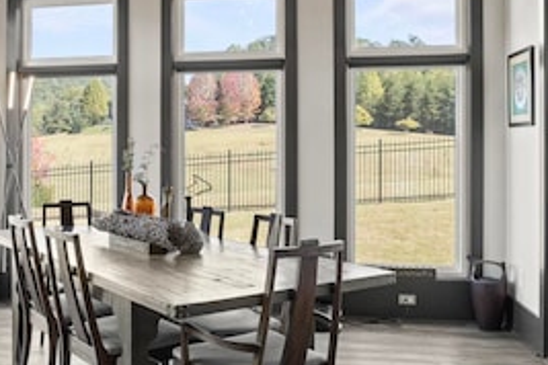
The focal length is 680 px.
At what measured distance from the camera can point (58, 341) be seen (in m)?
3.34

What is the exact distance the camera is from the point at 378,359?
4523 millimetres

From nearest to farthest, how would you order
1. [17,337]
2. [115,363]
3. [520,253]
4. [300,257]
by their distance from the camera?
[300,257], [115,363], [17,337], [520,253]

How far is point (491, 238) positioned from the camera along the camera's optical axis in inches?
223

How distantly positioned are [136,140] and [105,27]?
3.45ft

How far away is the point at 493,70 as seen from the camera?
5601 millimetres

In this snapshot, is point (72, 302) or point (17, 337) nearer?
point (72, 302)

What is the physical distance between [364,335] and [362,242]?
3.02ft

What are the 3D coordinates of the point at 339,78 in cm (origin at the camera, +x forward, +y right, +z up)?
(568, 52, 86)

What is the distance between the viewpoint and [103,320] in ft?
11.2

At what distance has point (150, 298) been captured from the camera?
8.21ft

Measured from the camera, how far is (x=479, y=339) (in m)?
5.14

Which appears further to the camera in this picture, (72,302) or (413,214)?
(413,214)

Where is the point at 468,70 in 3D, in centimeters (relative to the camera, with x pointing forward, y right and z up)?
(565, 152, 90)

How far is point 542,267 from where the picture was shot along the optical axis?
471 cm

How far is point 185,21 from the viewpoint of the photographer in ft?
19.1

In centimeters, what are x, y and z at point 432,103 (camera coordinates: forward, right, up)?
(575, 125, 65)

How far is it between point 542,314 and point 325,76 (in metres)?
2.36

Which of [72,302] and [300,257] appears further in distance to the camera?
[72,302]

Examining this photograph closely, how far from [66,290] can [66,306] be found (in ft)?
0.97

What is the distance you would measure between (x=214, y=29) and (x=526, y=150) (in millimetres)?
2614

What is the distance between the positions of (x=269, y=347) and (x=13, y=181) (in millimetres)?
3857

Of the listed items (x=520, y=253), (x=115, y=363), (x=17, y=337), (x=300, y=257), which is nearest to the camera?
(x=300, y=257)
